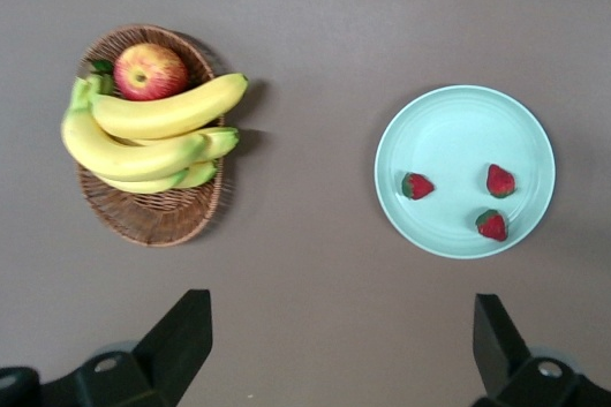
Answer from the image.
**To shrink the gap between the red-yellow apple and the red strawberry seen at (491,225), which way in the picture should the red-yellow apple be slid, right or left?**
Right.

**If one were laid flat on top of the other, which could completely hide the other from above, the red-yellow apple or the plate seen at (455,130)?**
The plate.

**If the picture loses rows of pixels from its top, does the red strawberry seen at (491,225) outlast the red-yellow apple?**
Yes.

**Which item needs only a narrow doorway for the arm to carry it through, the plate seen at (455,130) or the red-yellow apple?**
The red-yellow apple.

**Which side of the red-yellow apple needs a block so the red strawberry seen at (491,225) can't slide sideways into it, right or left, from the camera's view?**
Right.

